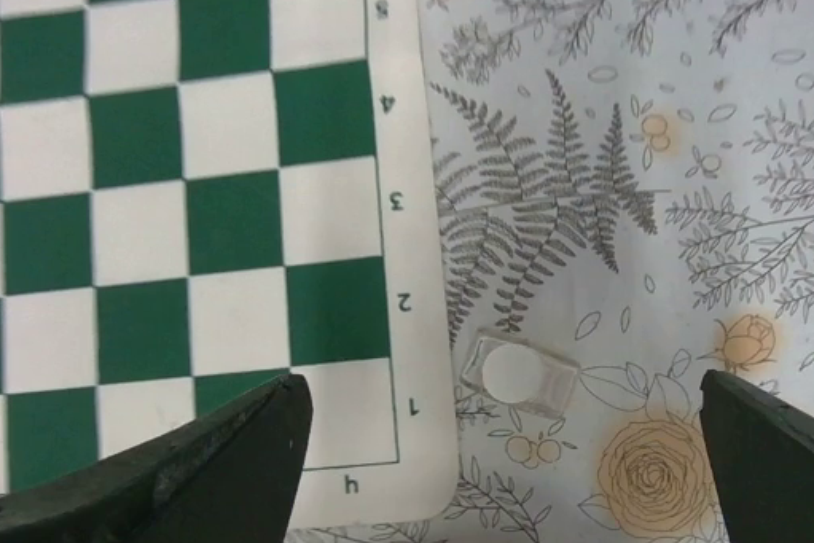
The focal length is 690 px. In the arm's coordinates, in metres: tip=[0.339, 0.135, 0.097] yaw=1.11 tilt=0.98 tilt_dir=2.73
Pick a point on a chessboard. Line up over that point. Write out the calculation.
Chessboard: at (131, 226)
Spot straight below the gripper: (526, 385)
Offset right in the picture ≈ -0.148 m
Offset up in the picture ≈ 0.059 m
Picture right, in the arm's axes = (cos(yaw), sin(yaw)) = (cos(1.11), sin(1.11)) = (0.445, 0.896)
Picture up, in the arm's axes = (-sin(yaw), cos(yaw)) = (-0.896, 0.445)
Move = offset right × picture right + offset up × picture up = -0.148 × (0.445, 0.896) + 0.059 × (-0.896, 0.445) = (-0.119, -0.106) m
Goal = tip + move = (0.339, 0.135) + (-0.119, -0.106) = (0.220, 0.029) m
Distance to move = √((-0.119)² + (-0.106)²) = 0.159 m
Lined up before moving (within 0.02 m)? 0.159 ≥ 0.02, so no
